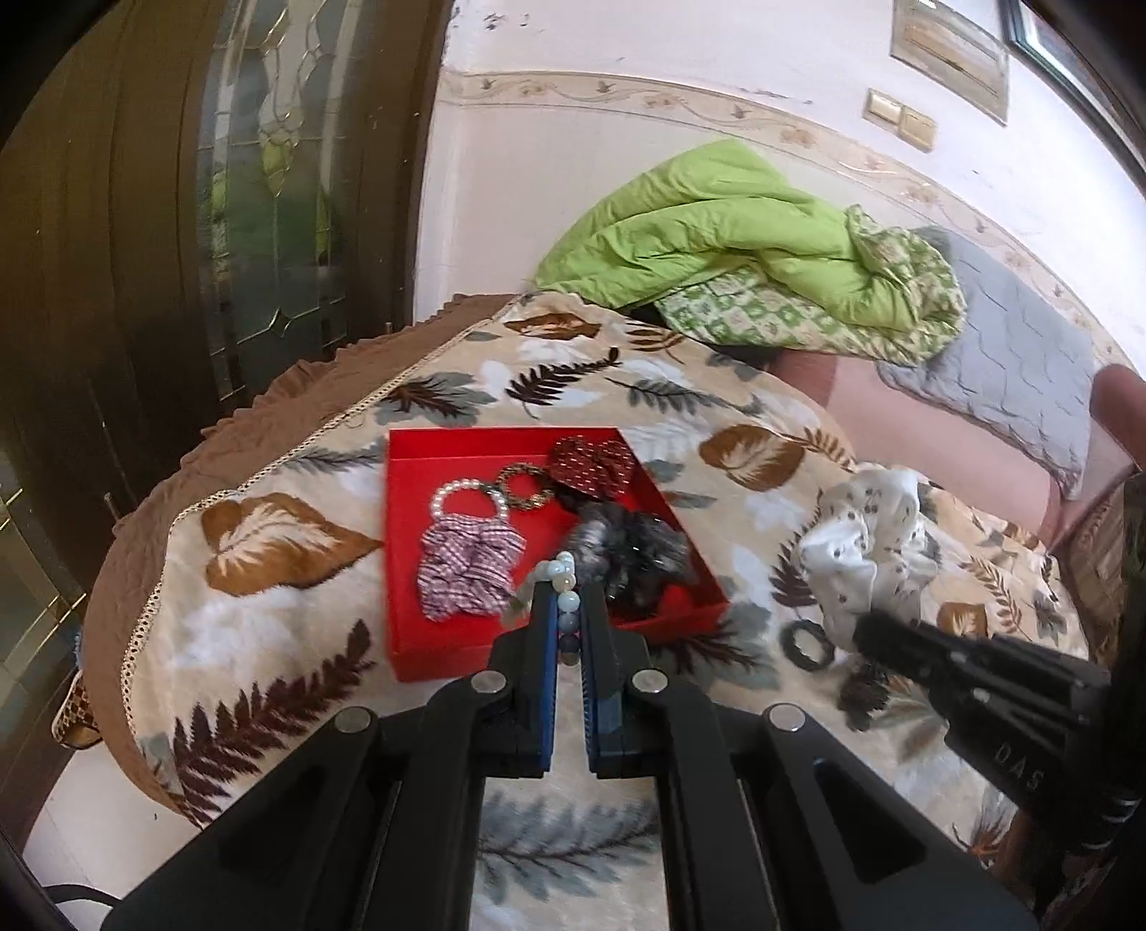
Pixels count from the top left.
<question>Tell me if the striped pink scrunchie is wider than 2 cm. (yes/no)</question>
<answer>Yes.</answer>
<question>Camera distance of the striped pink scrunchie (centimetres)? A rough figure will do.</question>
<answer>Roughly 30 cm.</answer>
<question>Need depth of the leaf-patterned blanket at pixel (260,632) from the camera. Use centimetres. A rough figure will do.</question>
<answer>Roughly 23 cm.</answer>
